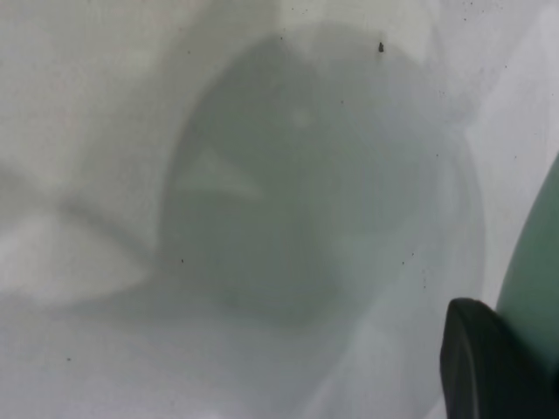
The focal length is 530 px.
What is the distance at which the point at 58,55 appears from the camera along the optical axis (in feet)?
0.530

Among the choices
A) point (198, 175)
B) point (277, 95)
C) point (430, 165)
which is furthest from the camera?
point (430, 165)

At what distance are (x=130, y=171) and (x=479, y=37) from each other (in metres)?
0.221

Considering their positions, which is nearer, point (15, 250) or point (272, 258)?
point (15, 250)

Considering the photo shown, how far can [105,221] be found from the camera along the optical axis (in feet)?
0.559

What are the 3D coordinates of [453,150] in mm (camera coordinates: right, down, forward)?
(90, -35, 288)

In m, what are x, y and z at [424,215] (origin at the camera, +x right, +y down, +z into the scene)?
(0.071, 0.000, 0.273)

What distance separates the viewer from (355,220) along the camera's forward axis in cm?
24.1

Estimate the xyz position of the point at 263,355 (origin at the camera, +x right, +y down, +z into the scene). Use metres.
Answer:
(-0.009, 0.055, 0.209)

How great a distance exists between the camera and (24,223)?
0.156 meters

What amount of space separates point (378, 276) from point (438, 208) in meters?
0.057

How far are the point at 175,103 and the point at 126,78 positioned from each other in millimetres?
18

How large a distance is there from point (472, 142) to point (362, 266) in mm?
109

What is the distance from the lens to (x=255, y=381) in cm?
20.7

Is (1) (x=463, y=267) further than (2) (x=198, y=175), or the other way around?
(1) (x=463, y=267)

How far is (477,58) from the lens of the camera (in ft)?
0.986

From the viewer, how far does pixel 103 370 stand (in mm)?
170

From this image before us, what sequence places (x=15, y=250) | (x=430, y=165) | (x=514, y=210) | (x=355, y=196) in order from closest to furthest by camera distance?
(x=15, y=250) < (x=355, y=196) < (x=430, y=165) < (x=514, y=210)

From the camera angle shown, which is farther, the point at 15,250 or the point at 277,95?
the point at 277,95

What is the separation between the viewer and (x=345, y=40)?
23.7cm

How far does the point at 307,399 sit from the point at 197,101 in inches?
5.05

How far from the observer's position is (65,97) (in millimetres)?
163

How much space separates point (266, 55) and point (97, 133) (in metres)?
0.076
